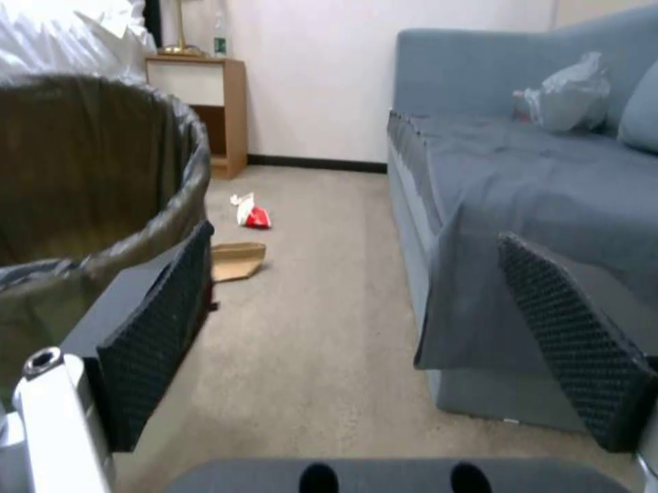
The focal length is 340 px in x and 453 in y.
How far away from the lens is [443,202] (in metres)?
0.460

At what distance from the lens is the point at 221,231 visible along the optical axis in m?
1.124

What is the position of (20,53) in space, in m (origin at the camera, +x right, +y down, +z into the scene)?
(-0.898, -0.422, 0.972)

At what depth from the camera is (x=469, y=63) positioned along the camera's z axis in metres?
1.518

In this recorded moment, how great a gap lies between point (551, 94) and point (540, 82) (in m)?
0.567

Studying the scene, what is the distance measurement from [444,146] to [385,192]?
0.913 m

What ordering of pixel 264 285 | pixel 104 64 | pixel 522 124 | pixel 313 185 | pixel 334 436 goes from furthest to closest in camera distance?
1. pixel 313 185
2. pixel 104 64
3. pixel 522 124
4. pixel 264 285
5. pixel 334 436

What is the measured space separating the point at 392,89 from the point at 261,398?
147.5cm

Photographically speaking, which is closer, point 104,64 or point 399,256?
point 399,256

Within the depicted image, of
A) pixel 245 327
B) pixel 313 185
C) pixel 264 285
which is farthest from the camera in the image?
pixel 313 185

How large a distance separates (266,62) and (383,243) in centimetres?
106.2

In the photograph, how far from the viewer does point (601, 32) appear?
1.041 metres

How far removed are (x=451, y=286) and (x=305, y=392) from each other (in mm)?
287

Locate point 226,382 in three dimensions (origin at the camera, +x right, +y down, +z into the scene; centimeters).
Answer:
(-17.9, 17.9, 58.9)

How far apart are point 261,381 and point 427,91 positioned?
1357 mm

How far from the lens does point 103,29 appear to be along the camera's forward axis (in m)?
1.221

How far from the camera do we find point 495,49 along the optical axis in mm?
1490

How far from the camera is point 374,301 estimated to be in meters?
0.820

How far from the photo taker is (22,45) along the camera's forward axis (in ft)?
3.202

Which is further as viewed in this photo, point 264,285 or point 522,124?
point 522,124

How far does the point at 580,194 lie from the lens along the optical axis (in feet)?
1.430

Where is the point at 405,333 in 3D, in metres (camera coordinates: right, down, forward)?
(0.164, 0.141, 0.722)

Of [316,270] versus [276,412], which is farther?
[316,270]
